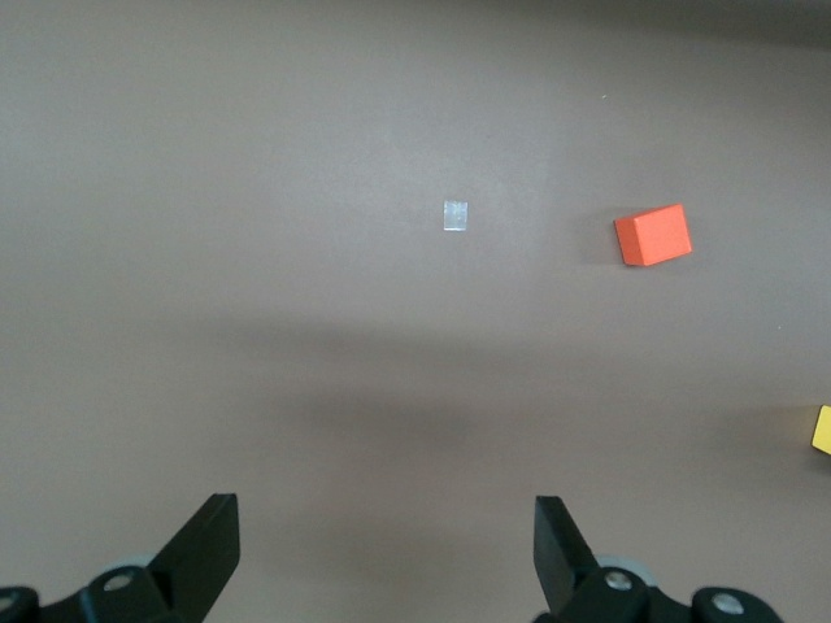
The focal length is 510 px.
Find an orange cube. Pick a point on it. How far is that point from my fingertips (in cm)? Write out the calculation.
Where the fingertips would meet: pixel (388, 507), depth ≈ 16.4 cm
Orange cube: pixel (653, 236), depth ≈ 48.5 cm
Forward = object depth - fingertip depth = 48.5 - 16.4 = 32.1 cm
Right of the fingertips ≈ 23.7 cm
Down from the fingertips ≈ -14.0 cm
Total distance = √(forward² + right² + down²) = √(32.1² + 23.7² + (-14.0)²) = 42.3 cm
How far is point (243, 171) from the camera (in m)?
0.514
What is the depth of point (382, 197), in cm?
52.1
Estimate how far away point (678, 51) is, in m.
0.508
